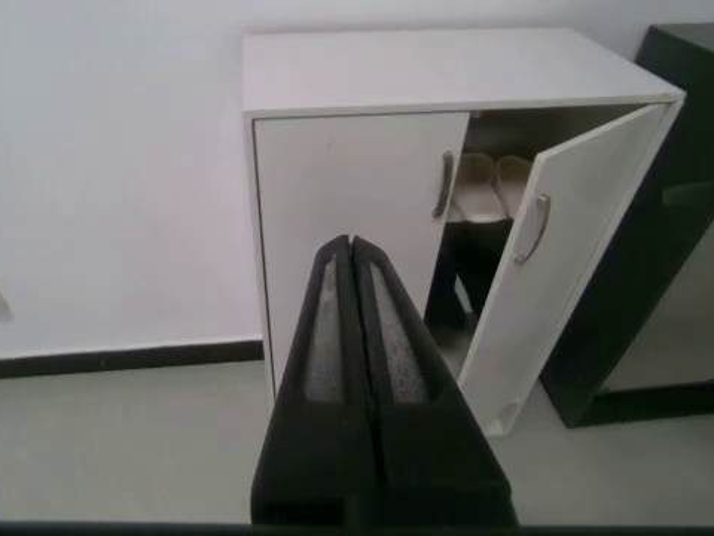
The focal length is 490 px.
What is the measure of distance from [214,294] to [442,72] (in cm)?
66.9

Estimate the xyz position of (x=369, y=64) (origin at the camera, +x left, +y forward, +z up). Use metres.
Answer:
(-0.015, 0.622, 0.258)

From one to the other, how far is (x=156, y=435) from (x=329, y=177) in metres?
0.784

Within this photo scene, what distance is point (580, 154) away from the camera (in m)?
0.566

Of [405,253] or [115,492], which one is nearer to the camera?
[405,253]

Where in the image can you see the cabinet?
(461, 67)

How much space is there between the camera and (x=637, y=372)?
1.013m

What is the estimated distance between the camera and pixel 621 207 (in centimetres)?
70.5

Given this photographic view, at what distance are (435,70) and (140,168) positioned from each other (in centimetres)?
52.1

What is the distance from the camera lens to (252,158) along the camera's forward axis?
52.0cm

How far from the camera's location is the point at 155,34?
69.0 cm

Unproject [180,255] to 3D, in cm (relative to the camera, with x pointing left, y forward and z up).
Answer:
(35.8, 95.4, 2.6)

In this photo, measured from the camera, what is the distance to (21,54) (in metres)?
0.666

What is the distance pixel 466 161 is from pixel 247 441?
2.412 ft

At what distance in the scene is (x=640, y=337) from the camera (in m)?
0.913

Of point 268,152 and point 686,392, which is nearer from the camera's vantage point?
point 268,152

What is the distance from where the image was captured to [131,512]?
36.08 inches

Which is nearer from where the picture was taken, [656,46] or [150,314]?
[656,46]
